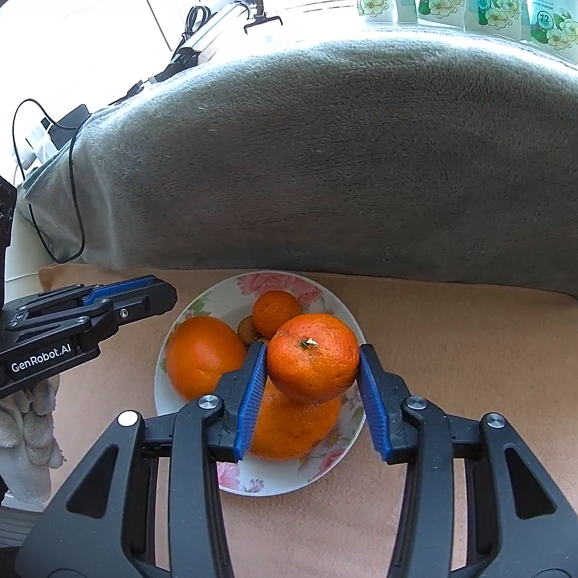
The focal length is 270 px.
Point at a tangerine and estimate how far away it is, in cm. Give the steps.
Position in the image: (274, 307)
Opposite edges: (254, 325), (292, 295)
Apparent size = √((292 - 254)² + (325 - 295)²) = 48 px
True size ≈ 3.6 cm
Depth = focal length × true size / apparent size = 270 × 3.6 / 48 = 20.2 cm
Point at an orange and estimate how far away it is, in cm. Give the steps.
Position in the image: (313, 354)
Opposite edges: (266, 358), (359, 358)
Apparent size = 359 - 266 = 93 px
True size ≈ 3.8 cm
Depth = focal length × true size / apparent size = 270 × 3.8 / 93 = 11.0 cm
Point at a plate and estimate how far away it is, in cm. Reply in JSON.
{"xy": [229, 302], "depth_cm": 23.4}
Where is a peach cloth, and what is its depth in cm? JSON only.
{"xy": [476, 350], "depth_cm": 17.8}
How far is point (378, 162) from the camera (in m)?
0.122
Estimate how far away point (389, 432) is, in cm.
6.7
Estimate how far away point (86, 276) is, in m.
0.351
